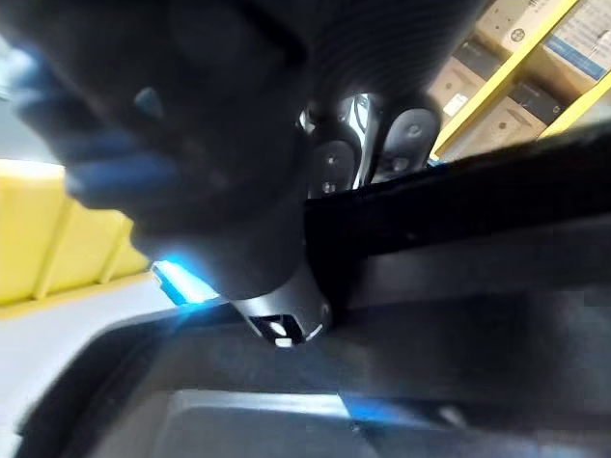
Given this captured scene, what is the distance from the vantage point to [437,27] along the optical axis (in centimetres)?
5.8

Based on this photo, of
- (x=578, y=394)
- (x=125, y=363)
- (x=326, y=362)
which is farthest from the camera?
(x=125, y=363)

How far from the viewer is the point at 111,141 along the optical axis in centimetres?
4.4

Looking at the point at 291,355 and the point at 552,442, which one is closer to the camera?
the point at 552,442

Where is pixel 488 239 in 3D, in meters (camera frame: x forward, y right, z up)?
(0.087, 0.054, -0.003)

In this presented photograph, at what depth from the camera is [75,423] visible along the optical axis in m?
0.182

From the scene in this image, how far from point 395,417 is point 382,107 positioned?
0.084 meters

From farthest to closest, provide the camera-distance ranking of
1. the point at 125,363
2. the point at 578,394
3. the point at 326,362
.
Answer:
1. the point at 125,363
2. the point at 326,362
3. the point at 578,394

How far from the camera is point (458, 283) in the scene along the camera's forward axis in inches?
3.42

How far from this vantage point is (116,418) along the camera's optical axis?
0.132m

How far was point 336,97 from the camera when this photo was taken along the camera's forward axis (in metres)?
0.071

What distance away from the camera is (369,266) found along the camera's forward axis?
98 millimetres

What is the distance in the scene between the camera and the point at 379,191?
0.282ft

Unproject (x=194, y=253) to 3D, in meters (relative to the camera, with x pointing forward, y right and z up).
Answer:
(0.060, -0.023, -0.005)

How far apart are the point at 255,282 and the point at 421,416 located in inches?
2.30

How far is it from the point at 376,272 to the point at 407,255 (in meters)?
0.011

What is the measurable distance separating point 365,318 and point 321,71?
7.1 centimetres

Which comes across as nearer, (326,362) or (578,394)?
(578,394)

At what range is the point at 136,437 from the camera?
4.74 inches

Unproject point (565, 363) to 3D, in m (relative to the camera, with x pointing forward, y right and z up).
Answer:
(0.070, 0.063, -0.033)

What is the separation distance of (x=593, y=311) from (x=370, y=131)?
0.072m

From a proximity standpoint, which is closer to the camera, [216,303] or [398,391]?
[398,391]

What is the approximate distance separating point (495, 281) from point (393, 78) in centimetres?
6.1
